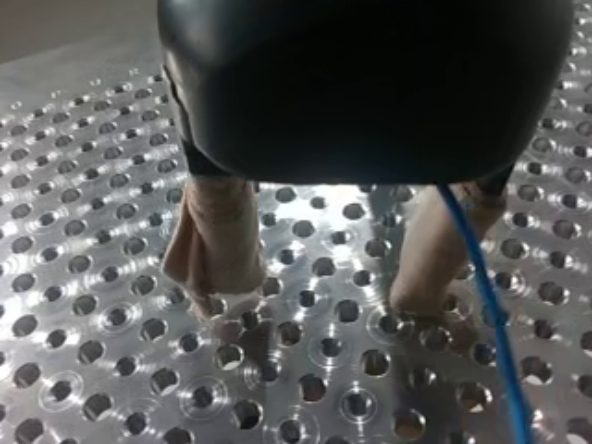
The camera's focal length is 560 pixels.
Question: depth of the spot at pixel (x=402, y=387)
Options: 157 millimetres | 55 millimetres | 93 millimetres
Answer: 157 millimetres

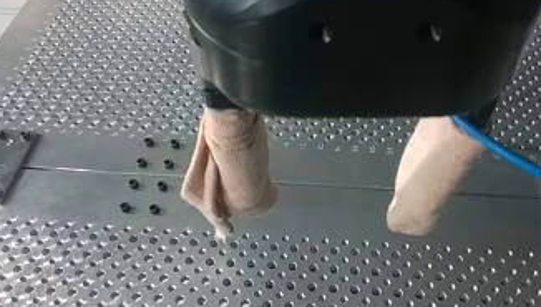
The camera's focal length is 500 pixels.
Question: depth of the spot at pixel (x=495, y=130)
Options: 327 millimetres | 581 millimetres
Answer: 581 millimetres

